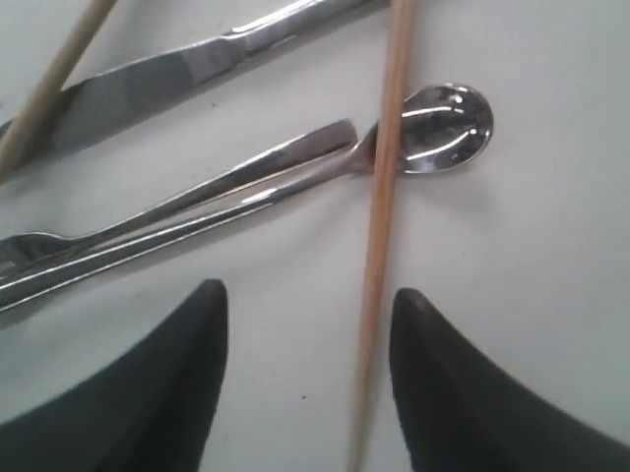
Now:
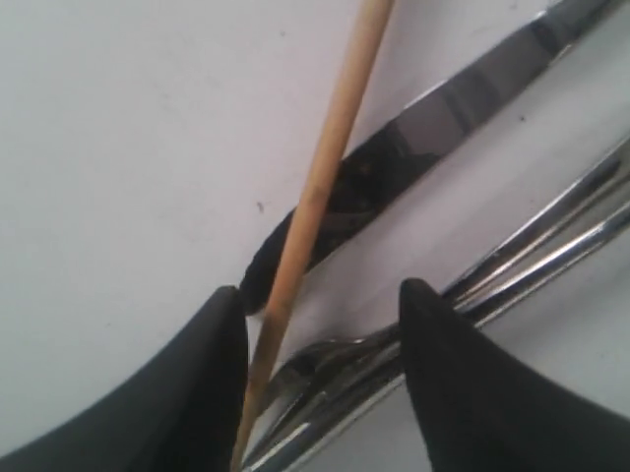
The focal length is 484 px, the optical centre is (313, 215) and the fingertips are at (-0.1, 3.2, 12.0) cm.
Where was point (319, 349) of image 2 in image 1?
[30, 237]
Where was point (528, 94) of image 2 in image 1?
[220, 87]
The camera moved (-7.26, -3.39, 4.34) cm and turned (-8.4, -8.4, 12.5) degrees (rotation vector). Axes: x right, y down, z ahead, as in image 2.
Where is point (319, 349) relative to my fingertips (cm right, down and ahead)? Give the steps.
Match in image 1: (30, 237)
Lens distortion: small
With the camera's turn undone = (30, 237) rotated by (8.4, 8.4, -12.5) degrees = (122, 216)
Disparity in x = 122 - 319 = -197 px
Pixels from centre = 122 - 313 = -191 px
Depth = (focal length · move right - pixels from centre · move ahead) / disparity = (484 · (-7.26) - (-191) · 4.34) / (-197) = (-3513.84 - (-828.94)) / (-197) = -2684.9 / (-197) = 13.6 cm
Right of the camera = (x - centre x) · depth / focal length = (319 - 313) · 13.6 / 484 = 0.2 cm
Down from the camera = (y - centre y) · depth / focal length = (349 - 215) · 13.6 / 484 = 3.8 cm
Offset = (right, down, depth) - fingertips = (0.2, 3.8, 13.6) - (-0.1, 3.2, 12.0) = (0.3, 0.6, 1.6) cm
Would the fingertips close on that exact spot? maybe
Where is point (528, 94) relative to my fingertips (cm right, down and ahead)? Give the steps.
Match in image 1: (220, 87)
Lens distortion: small
With the camera's turn undone = (220, 87) rotated by (8.4, 8.4, -12.5) degrees = (255, 28)
Disparity in x = 255 - 528 = -273 px
Pixels from centre = 255 - 313 = -58 px
Depth = (focal length · move right - pixels from centre · move ahead) / disparity = (484 · (-7.26) - (-58) · 4.34) / (-273) = (-3513.84 - (-251.72)) / (-273) = -3262.12 / (-273) = 11.9 cm
Right of the camera = (x - centre x) · depth / focal length = (528 - 313) · 11.9 / 484 = 5.3 cm
Down from the camera = (y - centre y) · depth / focal length = (94 - 215) · 11.9 / 484 = -3.0 cm
Offset = (right, down, depth) - fingertips = (5.3, -3.0, 11.9) - (-0.1, 3.2, 12.0) = (5.4, -6.2, -0.1) cm
Would the fingertips close on that exact spot? no
